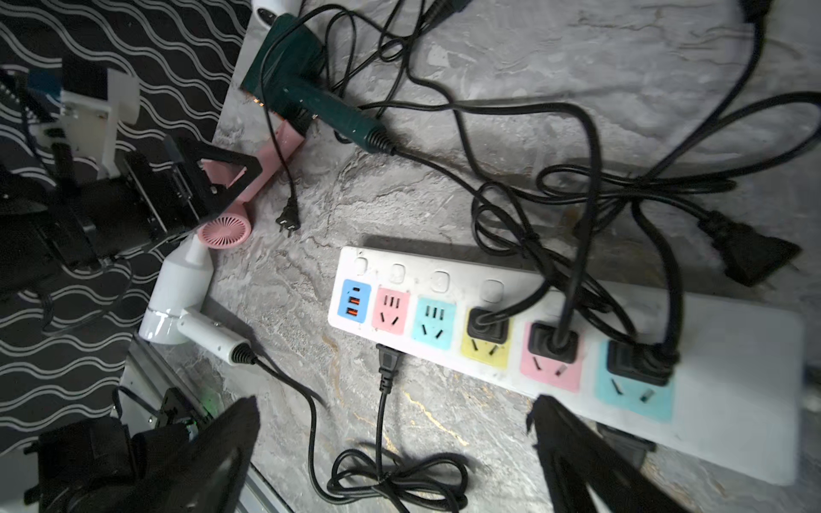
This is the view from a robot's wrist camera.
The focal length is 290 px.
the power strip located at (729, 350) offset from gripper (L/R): 16.9 centimeters to the right
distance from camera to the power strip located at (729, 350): 14.7 centimeters
